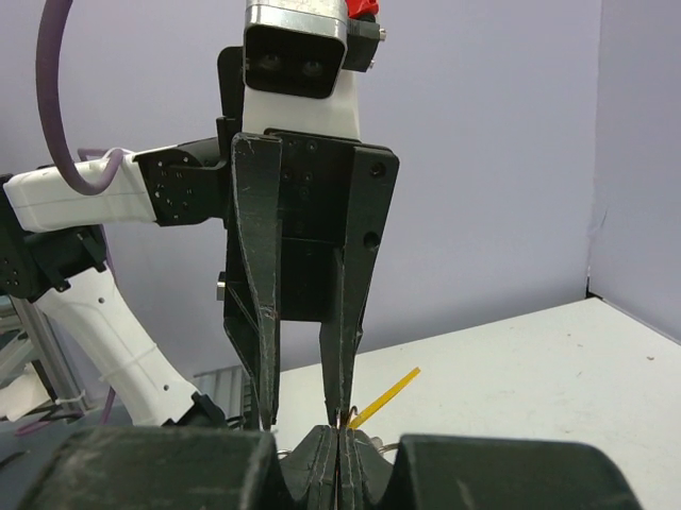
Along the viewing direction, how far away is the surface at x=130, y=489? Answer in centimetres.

approximately 3.5 centimetres

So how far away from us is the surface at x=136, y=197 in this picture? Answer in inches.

approximately 12.8 inches

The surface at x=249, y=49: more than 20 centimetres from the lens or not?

no

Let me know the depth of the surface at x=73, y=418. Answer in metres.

approximately 0.721 metres

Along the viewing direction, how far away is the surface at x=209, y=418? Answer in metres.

approximately 0.487 metres

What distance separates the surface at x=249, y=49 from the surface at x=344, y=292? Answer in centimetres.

approximately 10.8 centimetres

